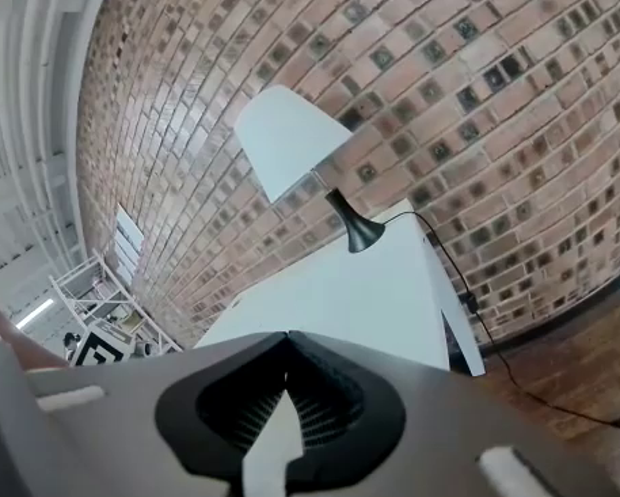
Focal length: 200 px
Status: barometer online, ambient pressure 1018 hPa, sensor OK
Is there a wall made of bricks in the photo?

Yes, there is.

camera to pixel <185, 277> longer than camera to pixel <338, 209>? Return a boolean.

True

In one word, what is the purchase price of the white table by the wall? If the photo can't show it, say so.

Unknown

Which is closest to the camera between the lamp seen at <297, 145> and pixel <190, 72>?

lamp seen at <297, 145>

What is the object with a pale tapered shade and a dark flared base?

A lamp

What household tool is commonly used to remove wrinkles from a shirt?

A clothes iron

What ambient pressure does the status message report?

The reported ambient pressure is 1018 hPa.

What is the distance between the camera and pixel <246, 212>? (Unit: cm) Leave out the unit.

66.4

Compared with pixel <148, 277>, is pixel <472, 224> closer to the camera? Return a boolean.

True

